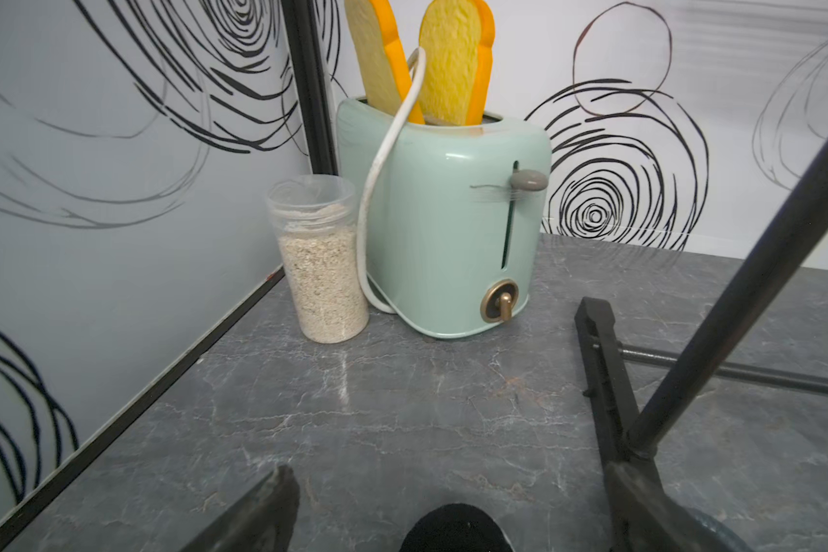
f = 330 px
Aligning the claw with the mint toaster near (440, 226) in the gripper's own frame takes 0.6 centimetres left and 2.6 centimetres up.
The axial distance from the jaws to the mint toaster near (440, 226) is 15.9 centimetres.
